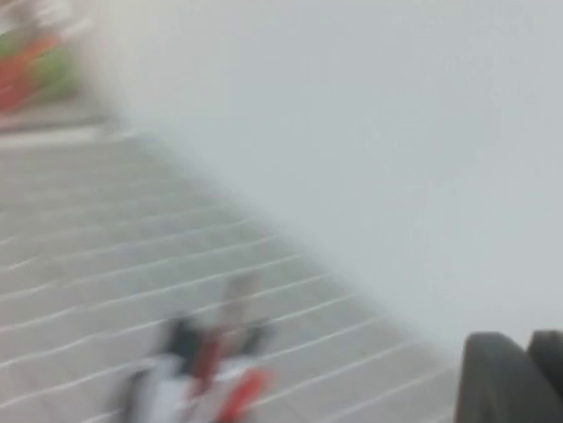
**Estimate the camera's range to the surface at (370, 241).**
0.910 m

**Calculate the distance from the surface at (157, 410) to the surface at (250, 161).**
0.620 m

**Range to the surface at (157, 410)?**
0.474 m

**Between the surface at (264, 109) and the surface at (244, 206), what's the distance?**
0.147 m

**Which is closest to the camera between the surface at (113, 310) and the surface at (250, 161)?**
the surface at (113, 310)

**From where this photo was taken, how far away is the surface at (264, 109)?**
1.027 m

